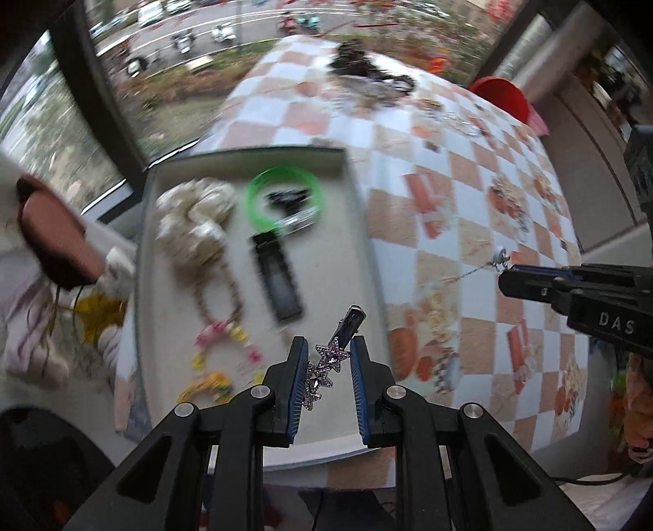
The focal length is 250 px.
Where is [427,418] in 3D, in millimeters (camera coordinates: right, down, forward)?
(29, 40, 61)

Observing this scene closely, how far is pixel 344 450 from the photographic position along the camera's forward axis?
0.178 meters

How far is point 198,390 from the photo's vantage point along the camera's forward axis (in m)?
0.178

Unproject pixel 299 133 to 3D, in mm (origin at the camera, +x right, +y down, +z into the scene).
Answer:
(-38, -186, 281)

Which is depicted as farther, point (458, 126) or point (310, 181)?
point (458, 126)

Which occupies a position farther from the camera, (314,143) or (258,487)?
(314,143)

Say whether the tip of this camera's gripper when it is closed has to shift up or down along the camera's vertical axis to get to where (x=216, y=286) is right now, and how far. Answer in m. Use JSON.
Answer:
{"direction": "up", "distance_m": 0.028}

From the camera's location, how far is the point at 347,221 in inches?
10.10

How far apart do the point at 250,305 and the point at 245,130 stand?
22.1cm

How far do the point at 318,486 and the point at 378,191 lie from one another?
12.80 inches

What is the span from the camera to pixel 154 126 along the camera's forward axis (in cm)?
102.2

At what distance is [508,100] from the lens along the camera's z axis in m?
0.711

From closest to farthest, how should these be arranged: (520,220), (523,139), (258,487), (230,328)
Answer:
(258,487) → (230,328) → (520,220) → (523,139)

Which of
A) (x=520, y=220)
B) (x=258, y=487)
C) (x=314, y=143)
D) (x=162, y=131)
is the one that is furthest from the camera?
(x=162, y=131)

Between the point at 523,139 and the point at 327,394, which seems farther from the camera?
the point at 523,139

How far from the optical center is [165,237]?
158mm

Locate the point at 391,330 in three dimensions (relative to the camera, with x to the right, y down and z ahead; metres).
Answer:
(0.061, 0.050, 0.238)

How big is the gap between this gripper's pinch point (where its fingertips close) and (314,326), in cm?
9.1

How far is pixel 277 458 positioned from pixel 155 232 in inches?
9.52

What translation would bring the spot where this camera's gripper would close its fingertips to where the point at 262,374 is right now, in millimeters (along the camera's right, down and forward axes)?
(-57, 46, 68)

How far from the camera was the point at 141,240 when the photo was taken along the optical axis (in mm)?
179

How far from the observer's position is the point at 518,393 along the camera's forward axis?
0.797ft

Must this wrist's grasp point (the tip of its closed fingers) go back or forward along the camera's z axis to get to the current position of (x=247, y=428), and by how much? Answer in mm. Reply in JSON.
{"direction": "back", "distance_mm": 73}

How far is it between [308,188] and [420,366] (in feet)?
0.715

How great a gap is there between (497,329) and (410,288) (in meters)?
0.140

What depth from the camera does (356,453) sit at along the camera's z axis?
17.1 centimetres

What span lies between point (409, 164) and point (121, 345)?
40.9 centimetres
